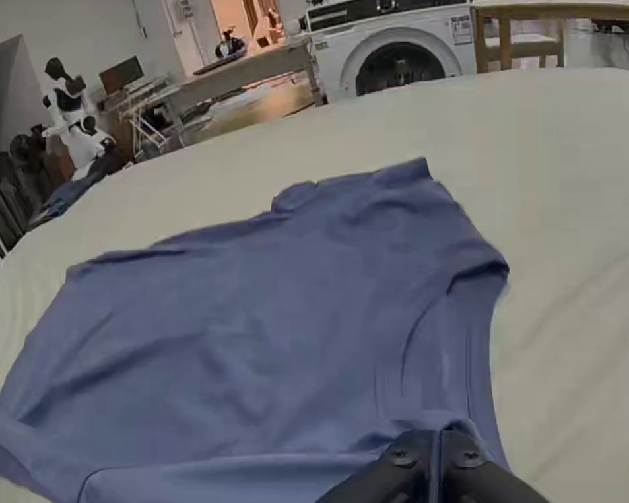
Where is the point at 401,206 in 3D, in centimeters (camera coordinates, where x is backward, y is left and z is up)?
(-37.8, -8.8, 4.7)

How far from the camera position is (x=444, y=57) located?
120.2 cm

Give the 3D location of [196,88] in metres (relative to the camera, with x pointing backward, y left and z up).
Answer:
(-1.506, 0.541, 0.682)

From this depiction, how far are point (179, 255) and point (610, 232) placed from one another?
497 mm

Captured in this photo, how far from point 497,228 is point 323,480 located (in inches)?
10.73

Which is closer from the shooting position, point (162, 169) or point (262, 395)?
point (262, 395)

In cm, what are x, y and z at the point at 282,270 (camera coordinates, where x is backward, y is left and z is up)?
(-37.3, 3.2, -1.8)

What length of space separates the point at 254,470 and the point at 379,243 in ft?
0.73

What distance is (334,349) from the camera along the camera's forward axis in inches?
10.89

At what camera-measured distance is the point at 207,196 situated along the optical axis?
0.67m

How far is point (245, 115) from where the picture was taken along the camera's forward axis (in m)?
1.91

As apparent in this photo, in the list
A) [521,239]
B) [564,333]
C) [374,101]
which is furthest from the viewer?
[374,101]

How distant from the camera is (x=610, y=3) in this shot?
2.843ft

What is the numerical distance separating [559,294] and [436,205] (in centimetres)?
16.1

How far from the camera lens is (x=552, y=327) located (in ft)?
0.73

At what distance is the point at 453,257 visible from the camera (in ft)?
0.99

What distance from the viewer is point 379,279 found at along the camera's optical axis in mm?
315

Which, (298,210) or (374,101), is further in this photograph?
(374,101)

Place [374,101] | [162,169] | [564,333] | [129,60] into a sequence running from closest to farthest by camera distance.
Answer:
[564,333] → [374,101] → [162,169] → [129,60]

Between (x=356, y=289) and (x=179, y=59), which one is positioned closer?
(x=356, y=289)

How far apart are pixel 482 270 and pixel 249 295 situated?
0.22m

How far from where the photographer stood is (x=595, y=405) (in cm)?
16.6

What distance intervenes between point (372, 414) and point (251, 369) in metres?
0.11
